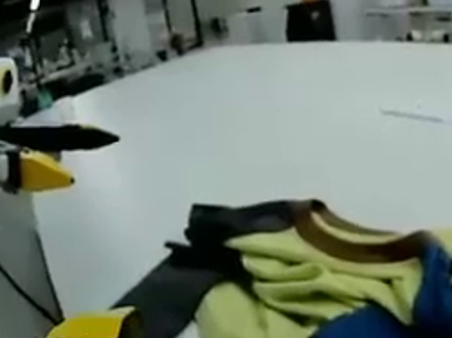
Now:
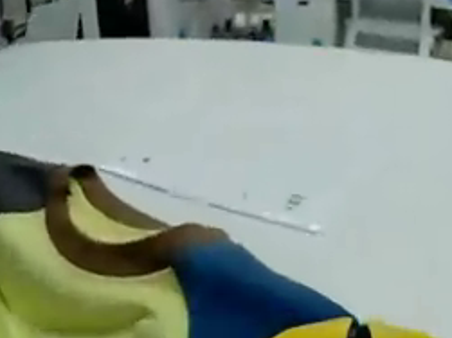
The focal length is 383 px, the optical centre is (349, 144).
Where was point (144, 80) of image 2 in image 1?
[382, 66]
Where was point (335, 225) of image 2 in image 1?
out of view
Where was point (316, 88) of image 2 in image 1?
out of view
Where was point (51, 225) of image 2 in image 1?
moved
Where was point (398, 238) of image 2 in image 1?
out of view
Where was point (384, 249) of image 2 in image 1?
out of view
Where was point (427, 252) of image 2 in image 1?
out of view
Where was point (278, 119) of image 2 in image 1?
out of view
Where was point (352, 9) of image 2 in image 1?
out of view
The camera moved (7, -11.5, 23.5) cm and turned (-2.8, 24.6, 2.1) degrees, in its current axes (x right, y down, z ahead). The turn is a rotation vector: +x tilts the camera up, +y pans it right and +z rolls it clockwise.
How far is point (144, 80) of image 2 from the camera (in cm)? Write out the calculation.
In image 1: (382, 66)
Lens distortion: too large to triangulate
Depth by eye ≈ 67.0 cm
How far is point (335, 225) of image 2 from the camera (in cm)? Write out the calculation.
In image 1: out of view, so can't triangulate
Depth by eye ≈ 33.0 cm
